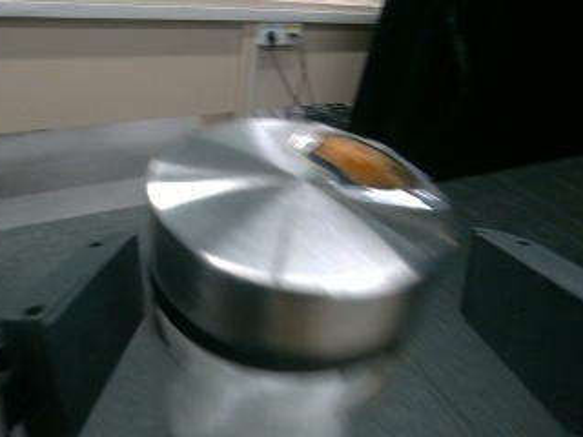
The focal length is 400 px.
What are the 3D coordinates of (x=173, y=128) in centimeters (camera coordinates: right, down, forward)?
(-62.3, -47.8, 205.4)

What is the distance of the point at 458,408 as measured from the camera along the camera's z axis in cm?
43.3

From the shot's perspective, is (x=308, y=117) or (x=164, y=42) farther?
(x=308, y=117)

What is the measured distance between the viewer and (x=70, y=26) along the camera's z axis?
1.18m

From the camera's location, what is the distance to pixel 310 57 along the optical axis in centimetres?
162.5

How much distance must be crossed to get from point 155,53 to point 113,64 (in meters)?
0.15

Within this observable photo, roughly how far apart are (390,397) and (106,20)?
1.34m

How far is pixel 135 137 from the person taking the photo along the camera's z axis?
1.92 m

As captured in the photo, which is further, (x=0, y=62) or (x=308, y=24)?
(x=308, y=24)

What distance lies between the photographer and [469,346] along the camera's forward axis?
0.51 metres

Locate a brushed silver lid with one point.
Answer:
(286, 246)

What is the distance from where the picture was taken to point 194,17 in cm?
129.8

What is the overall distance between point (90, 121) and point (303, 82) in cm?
86.1

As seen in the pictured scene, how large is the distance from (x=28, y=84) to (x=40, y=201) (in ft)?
1.44

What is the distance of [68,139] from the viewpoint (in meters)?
1.81

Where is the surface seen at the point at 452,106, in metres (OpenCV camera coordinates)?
(0.531, -0.371, 1.329)

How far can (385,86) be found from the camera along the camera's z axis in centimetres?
138.3

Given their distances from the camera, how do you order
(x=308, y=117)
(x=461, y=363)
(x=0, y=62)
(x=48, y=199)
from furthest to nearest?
(x=308, y=117) > (x=48, y=199) > (x=0, y=62) > (x=461, y=363)
